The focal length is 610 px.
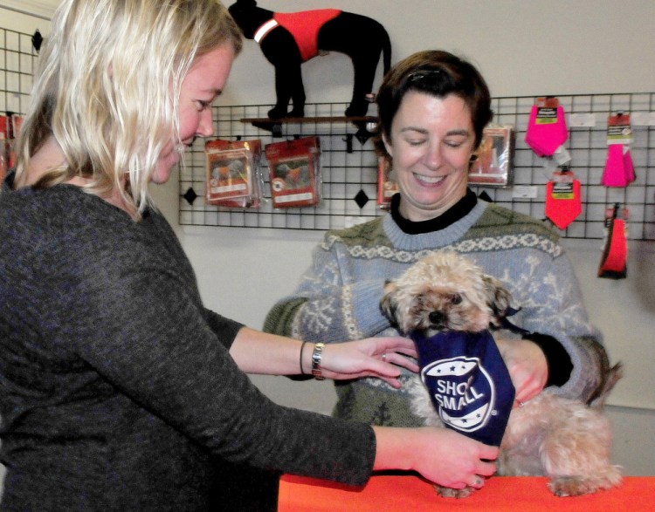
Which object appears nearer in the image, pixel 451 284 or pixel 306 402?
pixel 451 284

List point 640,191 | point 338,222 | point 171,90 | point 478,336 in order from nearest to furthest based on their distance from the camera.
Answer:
point 171,90 → point 478,336 → point 640,191 → point 338,222

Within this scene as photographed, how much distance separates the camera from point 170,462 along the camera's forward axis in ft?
3.63

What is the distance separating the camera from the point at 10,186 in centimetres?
108

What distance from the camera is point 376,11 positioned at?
3.48m

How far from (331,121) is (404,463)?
8.43 feet

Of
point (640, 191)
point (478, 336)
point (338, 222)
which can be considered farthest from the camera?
point (338, 222)

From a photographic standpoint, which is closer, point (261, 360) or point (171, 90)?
point (171, 90)

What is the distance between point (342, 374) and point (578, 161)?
2.22 m

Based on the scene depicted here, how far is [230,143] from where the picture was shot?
366 cm

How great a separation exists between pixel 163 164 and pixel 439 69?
34.1 inches

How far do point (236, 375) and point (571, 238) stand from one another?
8.59 feet

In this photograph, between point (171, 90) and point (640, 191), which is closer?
point (171, 90)

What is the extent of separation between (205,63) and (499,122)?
2.50 meters

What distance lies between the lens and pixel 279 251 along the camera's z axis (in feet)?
12.6

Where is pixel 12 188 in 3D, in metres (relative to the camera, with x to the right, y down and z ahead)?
(-0.55, -0.12, 1.06)

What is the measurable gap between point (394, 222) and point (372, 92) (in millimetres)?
1819

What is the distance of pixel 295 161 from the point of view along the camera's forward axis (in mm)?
3576

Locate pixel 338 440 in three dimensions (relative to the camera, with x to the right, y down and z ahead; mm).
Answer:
(20, 332, 1085)

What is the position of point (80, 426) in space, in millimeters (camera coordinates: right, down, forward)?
(-415, 287, 1019)

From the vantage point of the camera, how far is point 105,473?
1.03m

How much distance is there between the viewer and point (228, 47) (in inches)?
43.9

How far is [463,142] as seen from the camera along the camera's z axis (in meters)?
1.67
